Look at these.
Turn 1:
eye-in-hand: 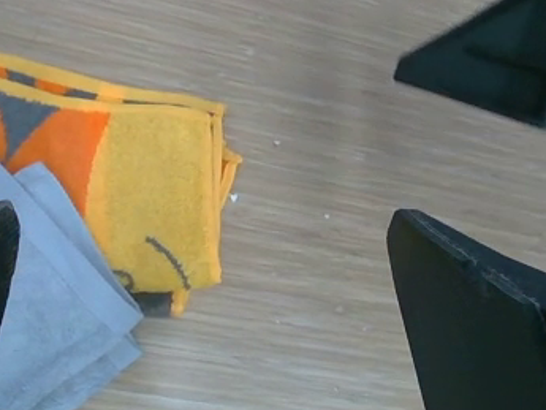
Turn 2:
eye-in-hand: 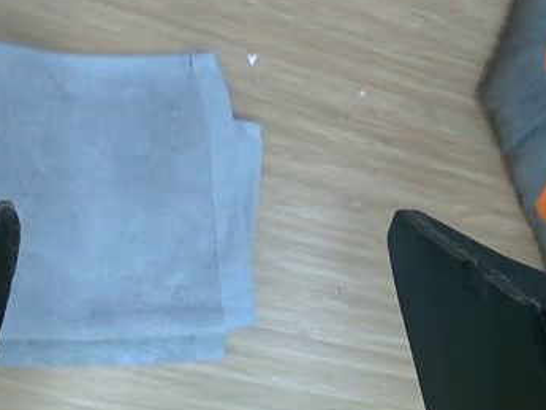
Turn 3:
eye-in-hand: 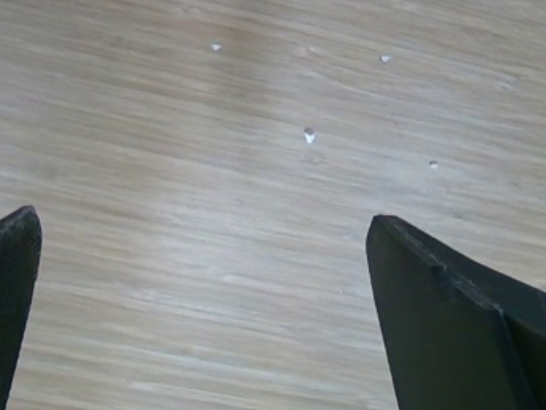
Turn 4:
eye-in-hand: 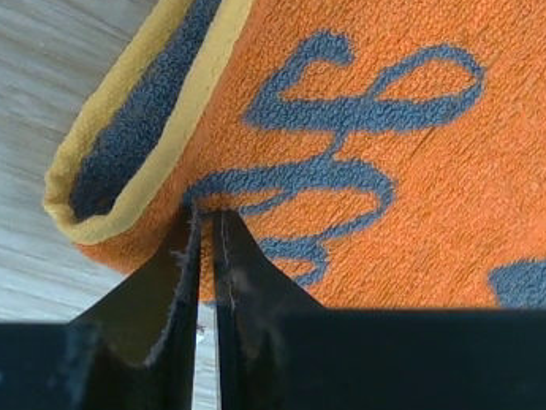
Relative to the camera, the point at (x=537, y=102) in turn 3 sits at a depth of 31.8 cm.
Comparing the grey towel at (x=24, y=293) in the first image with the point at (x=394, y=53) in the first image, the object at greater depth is the point at (x=394, y=53) in the first image.
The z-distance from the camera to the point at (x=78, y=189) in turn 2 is 30.2 cm.
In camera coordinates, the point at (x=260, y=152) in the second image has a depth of 33.1 cm.
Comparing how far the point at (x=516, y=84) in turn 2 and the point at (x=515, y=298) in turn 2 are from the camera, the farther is the point at (x=516, y=84) in turn 2.
